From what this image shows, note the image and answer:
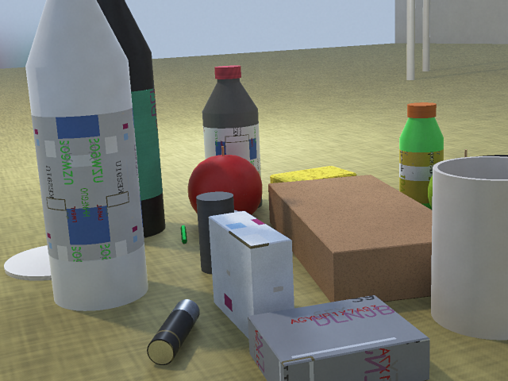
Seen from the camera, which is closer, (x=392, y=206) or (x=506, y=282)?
(x=506, y=282)

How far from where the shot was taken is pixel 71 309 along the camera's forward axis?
536mm

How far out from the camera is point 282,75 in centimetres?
283.0

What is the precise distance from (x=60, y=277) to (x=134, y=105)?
0.698 feet

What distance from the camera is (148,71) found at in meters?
0.690

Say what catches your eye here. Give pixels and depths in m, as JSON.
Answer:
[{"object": "bottle", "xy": [419, 151], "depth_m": 0.722}]

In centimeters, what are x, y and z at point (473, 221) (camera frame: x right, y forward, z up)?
(14.0, 44.0, -2.0)

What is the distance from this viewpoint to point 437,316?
48.0 centimetres

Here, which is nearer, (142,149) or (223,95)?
(142,149)

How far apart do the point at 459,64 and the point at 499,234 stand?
8.873 ft

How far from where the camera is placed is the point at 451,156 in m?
1.046

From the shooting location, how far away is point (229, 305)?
0.499 meters

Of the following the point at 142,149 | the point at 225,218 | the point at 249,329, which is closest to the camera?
the point at 249,329

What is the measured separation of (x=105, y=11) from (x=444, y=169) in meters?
0.368

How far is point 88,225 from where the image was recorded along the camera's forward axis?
516 millimetres

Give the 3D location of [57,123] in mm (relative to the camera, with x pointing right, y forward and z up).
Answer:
(-142, 499, 48)

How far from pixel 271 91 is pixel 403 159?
1.483m

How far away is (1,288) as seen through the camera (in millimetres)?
588
